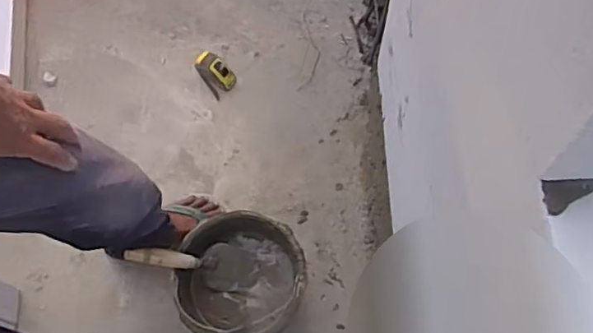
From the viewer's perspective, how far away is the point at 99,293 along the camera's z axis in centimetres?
123.2

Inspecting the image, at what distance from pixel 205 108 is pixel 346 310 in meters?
0.567

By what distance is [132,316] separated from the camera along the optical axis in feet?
3.985

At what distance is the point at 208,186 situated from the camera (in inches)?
51.04

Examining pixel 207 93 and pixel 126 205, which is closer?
pixel 126 205

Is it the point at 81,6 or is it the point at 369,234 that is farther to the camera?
the point at 81,6

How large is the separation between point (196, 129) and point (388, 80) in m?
0.486

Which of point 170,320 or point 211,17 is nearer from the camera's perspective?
point 170,320

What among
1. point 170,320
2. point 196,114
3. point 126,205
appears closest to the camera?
point 126,205

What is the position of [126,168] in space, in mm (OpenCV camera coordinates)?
(-214, 3, 742)

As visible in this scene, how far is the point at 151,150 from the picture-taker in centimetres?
132.9

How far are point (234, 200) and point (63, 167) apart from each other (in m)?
0.658

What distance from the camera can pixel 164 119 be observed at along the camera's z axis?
1.363 metres

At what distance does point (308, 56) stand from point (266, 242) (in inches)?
19.71

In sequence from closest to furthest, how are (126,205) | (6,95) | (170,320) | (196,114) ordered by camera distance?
(6,95) < (126,205) < (170,320) < (196,114)

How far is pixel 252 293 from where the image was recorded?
110.8 cm

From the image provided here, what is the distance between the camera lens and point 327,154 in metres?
1.313

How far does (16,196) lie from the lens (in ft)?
2.133

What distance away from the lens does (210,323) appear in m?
1.067

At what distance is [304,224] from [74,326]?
0.519 m

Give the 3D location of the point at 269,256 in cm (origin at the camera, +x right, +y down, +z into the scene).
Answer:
(-5.2, 17.5, 114.1)

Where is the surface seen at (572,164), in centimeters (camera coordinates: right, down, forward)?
(18.5, -0.1, 37.8)

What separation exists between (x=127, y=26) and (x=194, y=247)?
658mm
